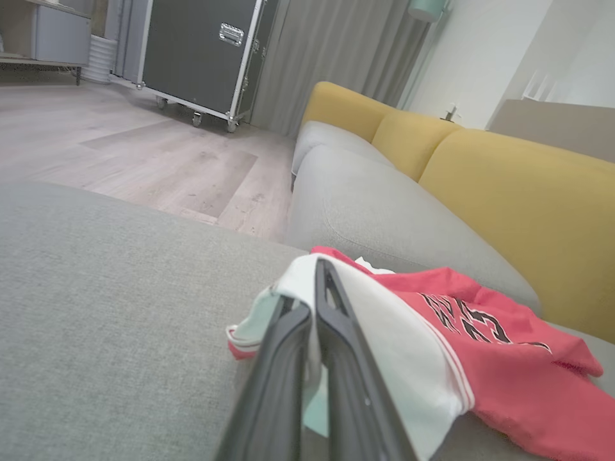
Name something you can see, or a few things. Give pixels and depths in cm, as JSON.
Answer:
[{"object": "pale wooden floor", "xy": [93, 141], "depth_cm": 147.7}]

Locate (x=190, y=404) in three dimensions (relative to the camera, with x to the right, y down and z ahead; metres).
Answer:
(-0.066, 0.099, 0.173)

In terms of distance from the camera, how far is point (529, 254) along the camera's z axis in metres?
0.83

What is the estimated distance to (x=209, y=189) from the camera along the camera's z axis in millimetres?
1443

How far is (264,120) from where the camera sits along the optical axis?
3.42m

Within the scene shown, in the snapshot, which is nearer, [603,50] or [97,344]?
[97,344]

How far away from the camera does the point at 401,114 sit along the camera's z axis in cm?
224.9

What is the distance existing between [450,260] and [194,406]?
616 millimetres

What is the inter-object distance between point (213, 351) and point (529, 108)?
71.72 inches

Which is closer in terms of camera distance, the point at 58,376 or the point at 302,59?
the point at 58,376

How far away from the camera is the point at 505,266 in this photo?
0.78 m

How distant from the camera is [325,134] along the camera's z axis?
1.97 m

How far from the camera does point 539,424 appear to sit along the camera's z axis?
0.23 m

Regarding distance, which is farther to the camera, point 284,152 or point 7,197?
point 284,152

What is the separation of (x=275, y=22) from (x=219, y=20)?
1143 millimetres

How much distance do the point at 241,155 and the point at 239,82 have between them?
57.9 cm

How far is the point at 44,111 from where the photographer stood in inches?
63.39

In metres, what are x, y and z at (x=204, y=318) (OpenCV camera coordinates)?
(-0.077, 0.066, 0.233)
